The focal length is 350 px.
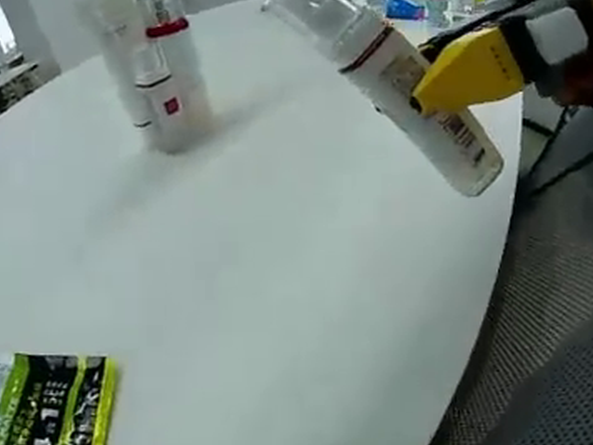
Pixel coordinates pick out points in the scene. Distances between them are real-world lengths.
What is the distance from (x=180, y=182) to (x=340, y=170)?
0.139 metres

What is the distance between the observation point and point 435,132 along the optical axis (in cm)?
13.2

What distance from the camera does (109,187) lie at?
0.313 metres

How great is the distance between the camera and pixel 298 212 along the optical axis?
260mm

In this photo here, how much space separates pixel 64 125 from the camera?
1.583 ft

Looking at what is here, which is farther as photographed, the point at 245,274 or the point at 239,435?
the point at 245,274

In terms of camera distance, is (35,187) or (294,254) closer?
(294,254)

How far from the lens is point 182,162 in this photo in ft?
1.073

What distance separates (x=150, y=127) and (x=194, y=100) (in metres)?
0.055

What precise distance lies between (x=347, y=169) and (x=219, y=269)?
0.463 feet

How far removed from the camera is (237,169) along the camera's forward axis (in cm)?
30.7

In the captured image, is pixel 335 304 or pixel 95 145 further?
pixel 95 145

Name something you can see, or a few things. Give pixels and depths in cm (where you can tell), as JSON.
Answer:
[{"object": "green-and-black snack packet", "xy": [30, 425], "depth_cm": 14.1}, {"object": "white oval table", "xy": [235, 279], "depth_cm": 21.7}, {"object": "white clear-capped bottle", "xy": [393, 74]}]

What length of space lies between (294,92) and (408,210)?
246 mm

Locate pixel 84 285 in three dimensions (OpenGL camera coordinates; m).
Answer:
(-0.155, -0.041, -0.222)

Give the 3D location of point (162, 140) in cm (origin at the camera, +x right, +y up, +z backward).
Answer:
(-13.2, 8.8, -33.6)

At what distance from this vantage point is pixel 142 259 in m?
0.236

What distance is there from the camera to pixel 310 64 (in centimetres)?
51.5
